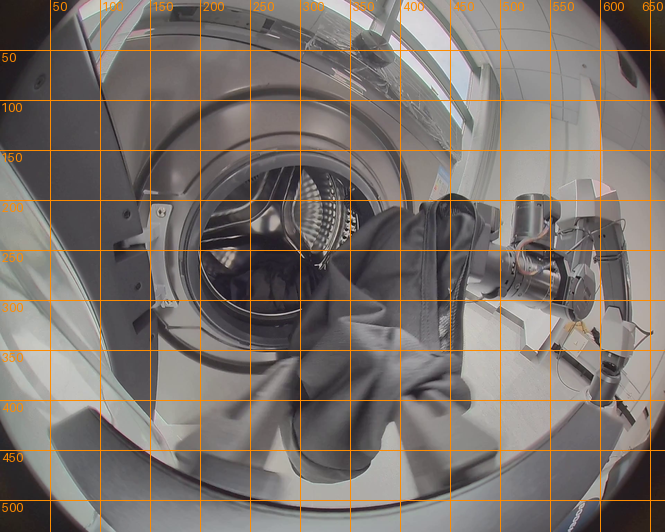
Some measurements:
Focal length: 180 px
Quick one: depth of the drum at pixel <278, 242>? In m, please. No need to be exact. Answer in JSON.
{"value_m": 0.51}

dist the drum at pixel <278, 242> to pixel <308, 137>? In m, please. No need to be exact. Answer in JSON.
{"value_m": 0.36}

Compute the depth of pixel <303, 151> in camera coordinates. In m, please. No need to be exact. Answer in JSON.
{"value_m": 0.18}

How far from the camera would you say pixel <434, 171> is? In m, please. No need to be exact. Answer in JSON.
{"value_m": 0.29}

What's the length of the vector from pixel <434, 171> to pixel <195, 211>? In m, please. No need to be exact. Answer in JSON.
{"value_m": 0.39}

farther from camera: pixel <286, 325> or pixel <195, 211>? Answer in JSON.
{"value": "pixel <286, 325>"}

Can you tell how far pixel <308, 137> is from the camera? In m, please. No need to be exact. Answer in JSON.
{"value_m": 0.18}

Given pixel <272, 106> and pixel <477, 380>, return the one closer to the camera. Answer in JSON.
{"value": "pixel <272, 106>"}

